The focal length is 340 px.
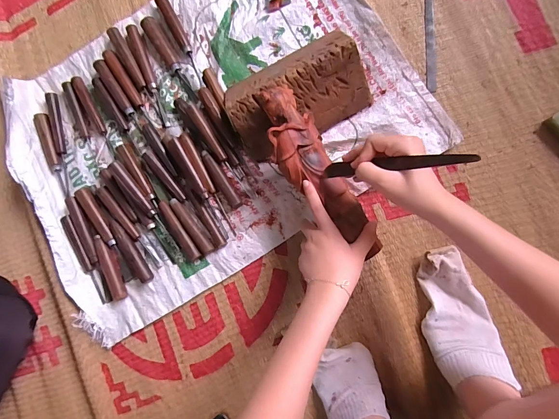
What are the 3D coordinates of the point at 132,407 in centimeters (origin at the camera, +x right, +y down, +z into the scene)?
(-25.1, 33.9, 60.0)

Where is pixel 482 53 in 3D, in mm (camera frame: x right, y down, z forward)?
(307, -236, 503)

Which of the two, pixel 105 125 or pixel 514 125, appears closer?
pixel 514 125

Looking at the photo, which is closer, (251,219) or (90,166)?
(251,219)

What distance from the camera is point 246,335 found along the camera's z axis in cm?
56.3

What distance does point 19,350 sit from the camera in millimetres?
564

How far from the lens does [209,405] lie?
57.7 centimetres

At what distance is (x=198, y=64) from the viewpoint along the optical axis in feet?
1.92

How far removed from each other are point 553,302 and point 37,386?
776 millimetres

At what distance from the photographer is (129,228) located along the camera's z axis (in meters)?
0.60

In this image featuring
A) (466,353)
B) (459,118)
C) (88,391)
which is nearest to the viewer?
(466,353)

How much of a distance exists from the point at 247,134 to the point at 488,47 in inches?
15.20

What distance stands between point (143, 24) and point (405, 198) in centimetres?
52.4

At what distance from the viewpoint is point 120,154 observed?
23.32 inches

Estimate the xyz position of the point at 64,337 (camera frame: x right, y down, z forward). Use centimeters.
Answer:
(-37.2, 22.2, 61.4)

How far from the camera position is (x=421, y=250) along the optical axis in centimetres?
51.5

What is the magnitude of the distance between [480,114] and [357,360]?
411 mm

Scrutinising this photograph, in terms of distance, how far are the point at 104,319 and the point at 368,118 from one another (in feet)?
1.81

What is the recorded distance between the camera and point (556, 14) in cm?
48.3

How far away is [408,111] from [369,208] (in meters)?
0.16

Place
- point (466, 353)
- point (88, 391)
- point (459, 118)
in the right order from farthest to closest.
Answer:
1. point (88, 391)
2. point (459, 118)
3. point (466, 353)

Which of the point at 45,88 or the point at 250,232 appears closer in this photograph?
the point at 250,232

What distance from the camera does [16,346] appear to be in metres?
0.55
